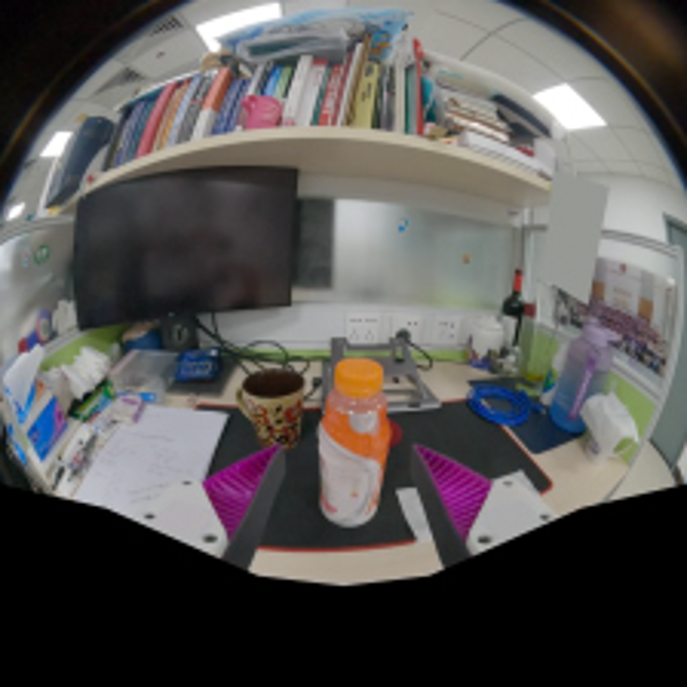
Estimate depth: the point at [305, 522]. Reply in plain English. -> The depth is 25.9cm.
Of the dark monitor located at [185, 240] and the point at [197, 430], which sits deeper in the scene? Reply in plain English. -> The dark monitor located at [185, 240] is the more distant one.
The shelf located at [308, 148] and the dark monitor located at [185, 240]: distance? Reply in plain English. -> Roughly 30.4cm.
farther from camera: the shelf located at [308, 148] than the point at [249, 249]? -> No
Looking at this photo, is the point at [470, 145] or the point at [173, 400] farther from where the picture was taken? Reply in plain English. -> My answer is the point at [173, 400].
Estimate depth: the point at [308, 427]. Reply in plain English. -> Roughly 43.6cm.
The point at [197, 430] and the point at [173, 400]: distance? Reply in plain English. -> I'd say 15.0cm.
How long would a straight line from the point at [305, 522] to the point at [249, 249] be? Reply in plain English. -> Just about 50.7cm.
